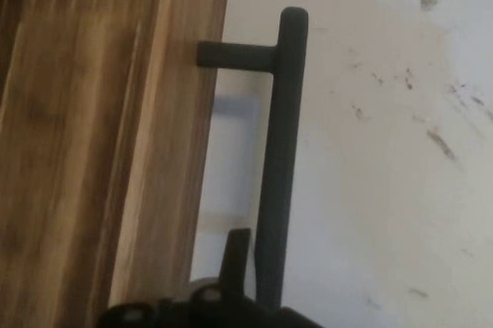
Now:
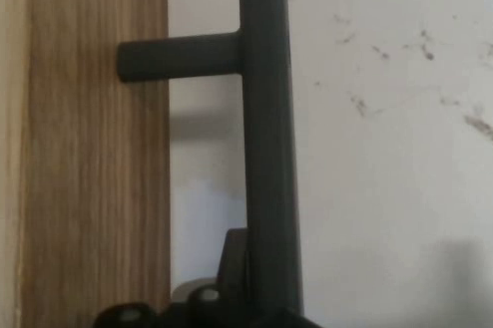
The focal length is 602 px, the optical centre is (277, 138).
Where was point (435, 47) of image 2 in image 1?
[414, 81]
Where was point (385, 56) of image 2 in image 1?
[380, 81]
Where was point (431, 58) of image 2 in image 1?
[410, 88]
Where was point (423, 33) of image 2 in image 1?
[408, 70]
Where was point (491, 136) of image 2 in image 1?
[442, 146]
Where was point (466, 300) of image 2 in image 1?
[409, 250]
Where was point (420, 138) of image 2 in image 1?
[395, 140]
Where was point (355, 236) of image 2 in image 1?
[341, 199]
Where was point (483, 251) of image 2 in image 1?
[425, 220]
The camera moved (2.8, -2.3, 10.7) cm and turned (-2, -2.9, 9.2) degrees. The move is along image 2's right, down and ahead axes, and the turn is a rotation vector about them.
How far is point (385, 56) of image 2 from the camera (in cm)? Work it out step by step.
In image 1: (380, 81)
Lens distortion: small
With the camera's turn undone = (380, 81) rotated by (2, 2.9, -9.2) degrees = (400, 41)
Parallax in x = 400 - 385 = 15 px
Pixels from centre = 400 - 277 = 123 px
Depth = (focal length * move right - pixels from centre * move ahead) / parallax = (602 * 2.8 - 123 * 10.7) / 15 = (1685.6 - 1316.1) / 15 = 369.5 / 15 = 24.6 cm
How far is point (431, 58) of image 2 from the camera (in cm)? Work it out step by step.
In image 1: (410, 88)
Lens distortion: small
With the camera's turn undone = (410, 88) rotated by (2, 2.9, -9.2) degrees = (431, 43)
Parallax in y = 43 - 58 = -15 px
Pixels from centre = 43 - 138 = -95 px
Depth = (focal length * move down - pixels from centre * move ahead) / parallax = (602 * (-2.3) - (-95) * 10.7) / (-15) = (-1384.6 - (-1016.5)) / (-15) = -368.1 / (-15) = 24.5 cm
